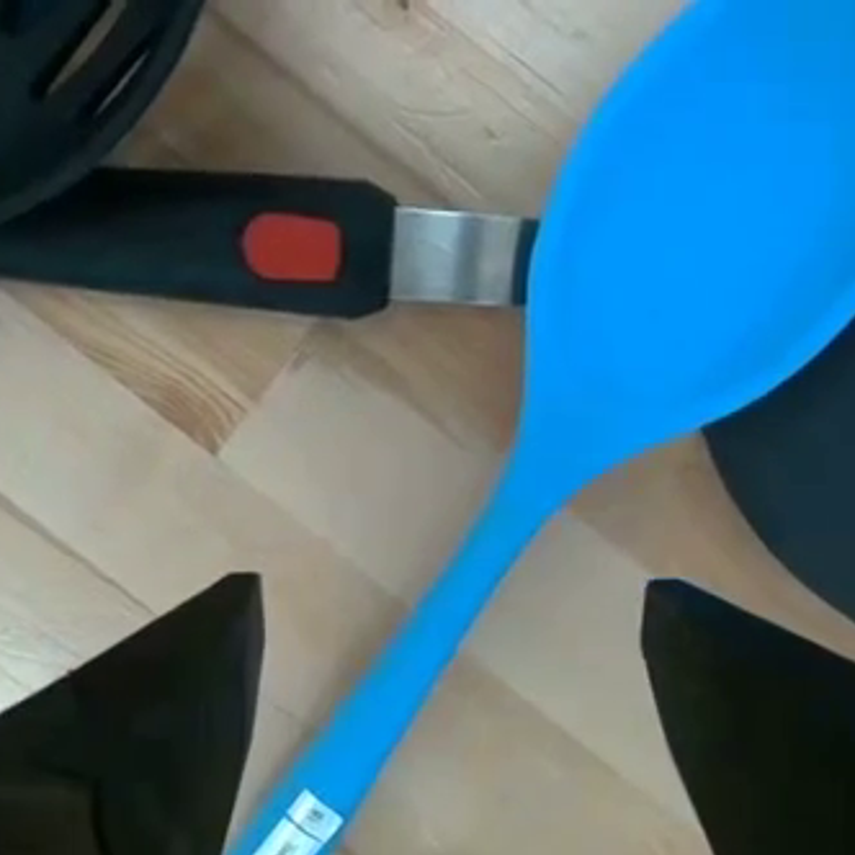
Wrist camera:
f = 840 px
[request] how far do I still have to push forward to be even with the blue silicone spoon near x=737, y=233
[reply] Roughly 5.4 cm
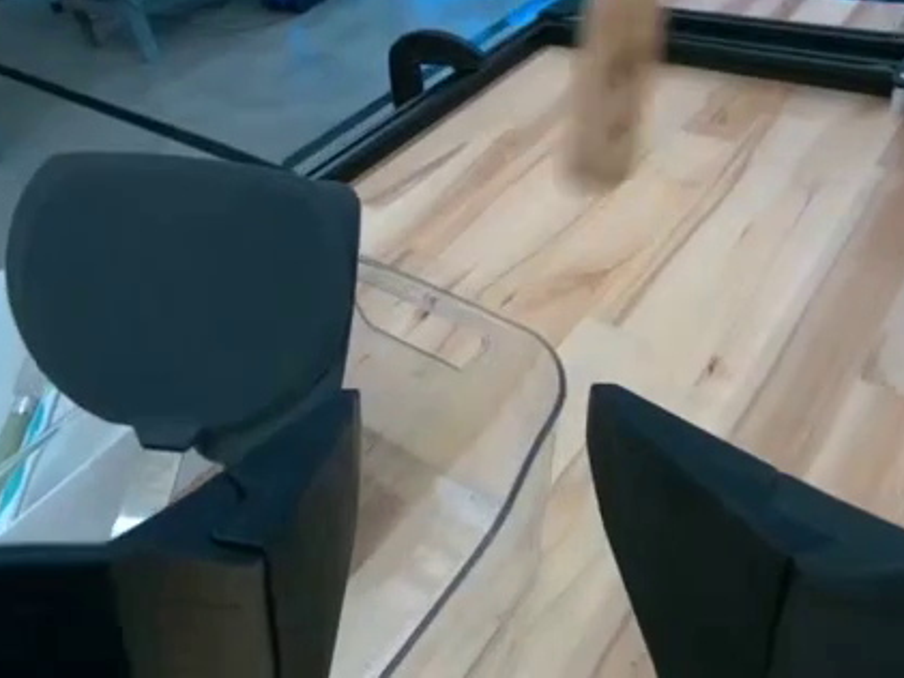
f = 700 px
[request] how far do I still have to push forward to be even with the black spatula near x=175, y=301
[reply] Roughly 15.0 cm
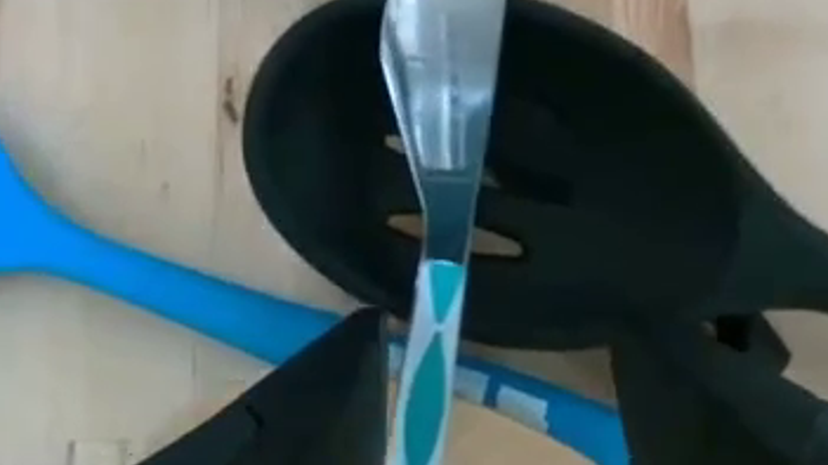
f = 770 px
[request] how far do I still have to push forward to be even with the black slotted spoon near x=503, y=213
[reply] Roughly 3.1 cm
